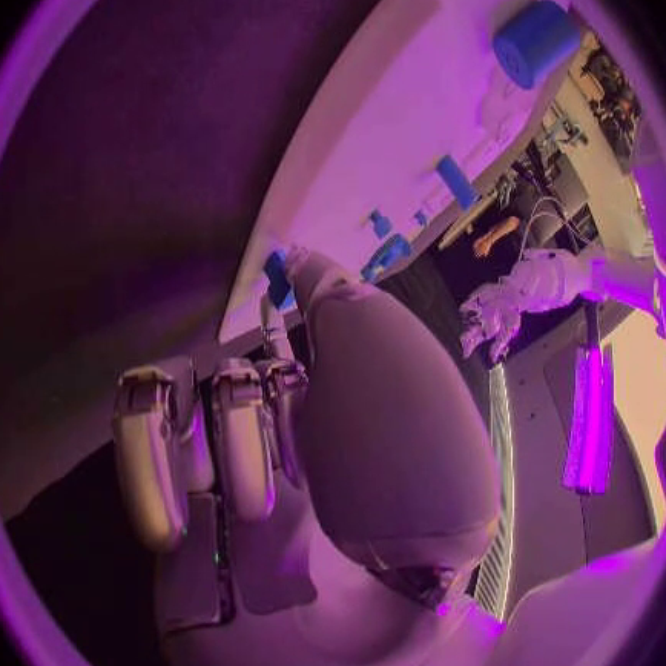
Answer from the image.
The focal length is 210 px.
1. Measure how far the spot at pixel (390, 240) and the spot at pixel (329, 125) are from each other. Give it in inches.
Close to 8.8in.
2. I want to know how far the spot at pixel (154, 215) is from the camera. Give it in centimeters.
I'd estimate 5.6cm.
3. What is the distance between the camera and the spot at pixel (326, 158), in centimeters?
It's 7.2cm away.
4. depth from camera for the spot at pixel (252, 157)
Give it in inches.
Somewhere near 2.7in.
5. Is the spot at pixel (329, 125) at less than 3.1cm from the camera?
Nope.
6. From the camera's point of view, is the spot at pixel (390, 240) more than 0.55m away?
Nope.
